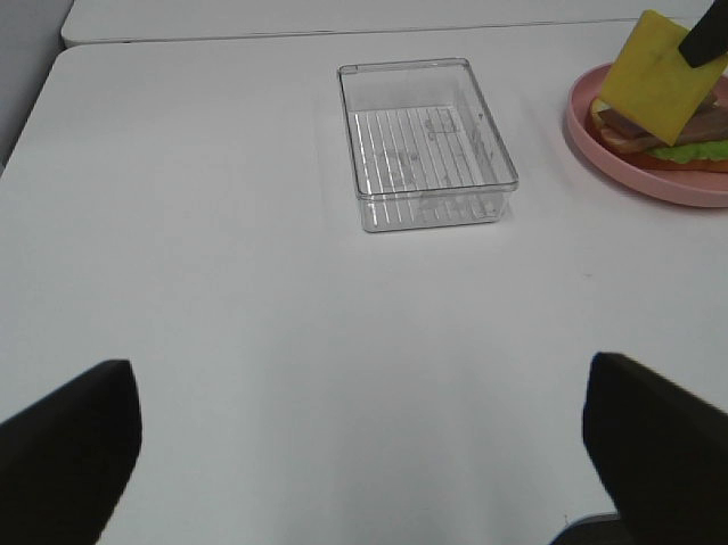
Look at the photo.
How far is the spot at (435, 484) from where the picture was taken?
A: 35.3 centimeters
B: 62.3 centimeters
A
how far is the spot at (672, 129) from the spot at (435, 484) in real life
A: 36.2 centimeters
B: 72.8 centimeters
A
What depth would a depth sensor at the camera report for the spot at (672, 129)?
A: 48.5 centimeters
B: 85.7 centimeters
C: 151.4 centimeters
D: 27.5 centimeters
A
What's the z-distance of the spot at (596, 199) from the camera?
A: 51.0 centimeters
B: 96.1 centimeters
C: 180.9 centimeters
A
Please report the distance between the lens and the spot at (328, 95).
A: 101.8 centimeters
B: 60.7 centimeters
C: 36.1 centimeters
B
Compute the depth of the spot at (537, 508) in camera coordinates.
A: 20.4 centimeters
B: 34.5 centimeters
C: 12.1 centimeters
D: 58.4 centimeters
B
